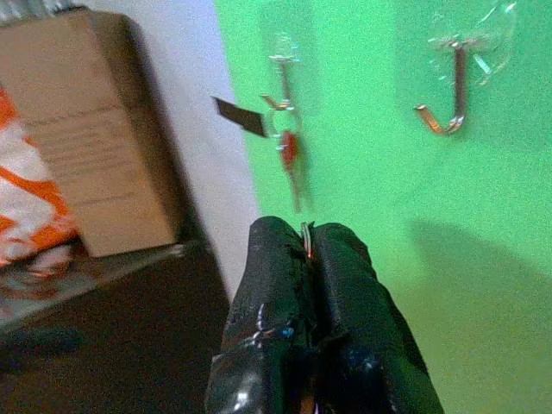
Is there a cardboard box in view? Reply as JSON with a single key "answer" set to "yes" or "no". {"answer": "yes"}
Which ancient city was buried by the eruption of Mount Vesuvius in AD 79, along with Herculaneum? Pompeii
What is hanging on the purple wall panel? The panel is green, not purple; a key ring hangs there.
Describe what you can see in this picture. My black gripper fingers point toward a bright green surface with two metal hooks, one holding a key ring with a red item and a dark tag, while a cardboard box and an orange-and-white item sit off to the left.
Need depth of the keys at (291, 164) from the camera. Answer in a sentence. It's roughly 7.9 inches from the lens.
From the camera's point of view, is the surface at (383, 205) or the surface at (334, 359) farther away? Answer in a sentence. That would be the surface at (383, 205).
